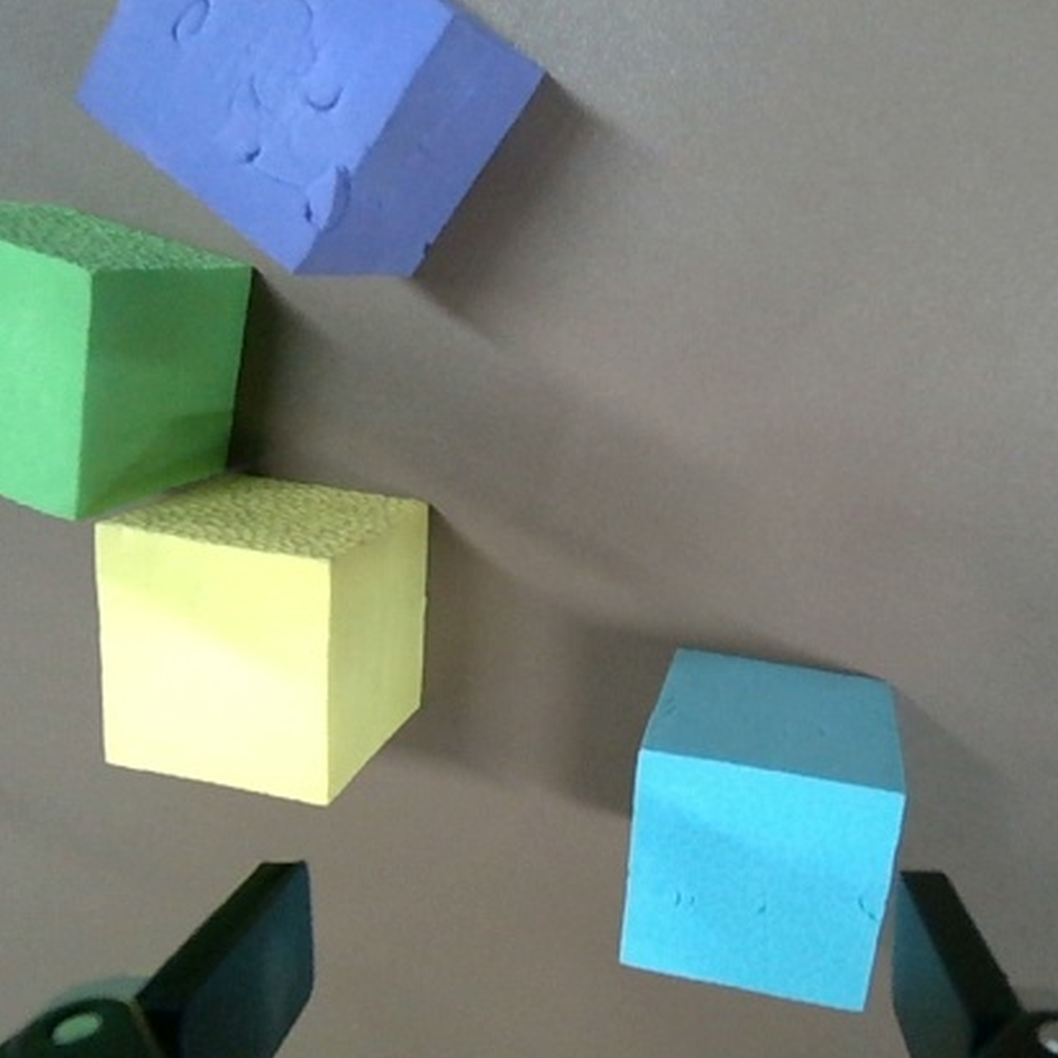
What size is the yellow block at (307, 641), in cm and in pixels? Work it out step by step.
Actual size ≈ 8.1 cm
Opposite edges: (100, 631), (423, 648)
Size in pixels = sqrt((423 - 100)^2 + (648 - 631)^2) = 323 px
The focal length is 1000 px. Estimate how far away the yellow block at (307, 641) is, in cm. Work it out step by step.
Depth = focal length * actual size / size in pixels = 1000 * 8.1 / 323 = 25.1 cm
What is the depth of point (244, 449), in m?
0.28
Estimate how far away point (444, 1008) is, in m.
0.33
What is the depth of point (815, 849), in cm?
22.0
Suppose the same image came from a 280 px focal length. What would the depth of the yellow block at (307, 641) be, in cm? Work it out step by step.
Depth = focal length * actual size / size in pixels = 280 * 8.1 / 323 = 7.0 cm
